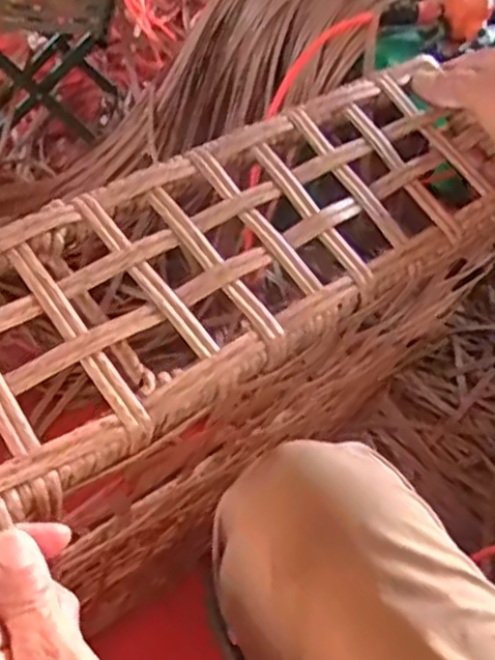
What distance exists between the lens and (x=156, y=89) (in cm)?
107.1

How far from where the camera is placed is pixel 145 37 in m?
1.770

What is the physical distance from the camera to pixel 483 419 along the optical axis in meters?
1.115

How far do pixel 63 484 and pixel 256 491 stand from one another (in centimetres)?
18.3

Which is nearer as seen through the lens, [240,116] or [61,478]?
[61,478]

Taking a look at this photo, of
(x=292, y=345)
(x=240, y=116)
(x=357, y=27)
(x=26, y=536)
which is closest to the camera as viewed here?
(x=26, y=536)

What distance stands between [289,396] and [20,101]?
3.713ft

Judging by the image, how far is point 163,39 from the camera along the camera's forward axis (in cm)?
177.7

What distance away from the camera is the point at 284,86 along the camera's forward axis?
0.943m

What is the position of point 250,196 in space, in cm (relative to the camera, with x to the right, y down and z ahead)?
(0.1, -7.4, 40.9)

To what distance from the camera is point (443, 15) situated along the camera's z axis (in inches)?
34.34

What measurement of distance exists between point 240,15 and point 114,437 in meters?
0.810

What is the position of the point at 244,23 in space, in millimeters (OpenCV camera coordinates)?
(-5, -398, 977)

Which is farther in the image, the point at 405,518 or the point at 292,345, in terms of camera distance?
the point at 405,518

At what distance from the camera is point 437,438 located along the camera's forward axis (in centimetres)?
109.6

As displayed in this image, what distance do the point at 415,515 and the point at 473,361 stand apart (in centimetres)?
80.6

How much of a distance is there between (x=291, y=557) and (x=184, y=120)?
30.36 inches

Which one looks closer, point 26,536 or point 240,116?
point 26,536

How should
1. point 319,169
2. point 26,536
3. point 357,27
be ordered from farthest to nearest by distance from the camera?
point 357,27
point 319,169
point 26,536

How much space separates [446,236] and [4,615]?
30.8cm

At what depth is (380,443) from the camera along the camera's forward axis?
109.9cm

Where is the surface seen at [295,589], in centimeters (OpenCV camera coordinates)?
(2.9, 15.7, 43.3)

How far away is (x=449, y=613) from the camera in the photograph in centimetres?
40.8
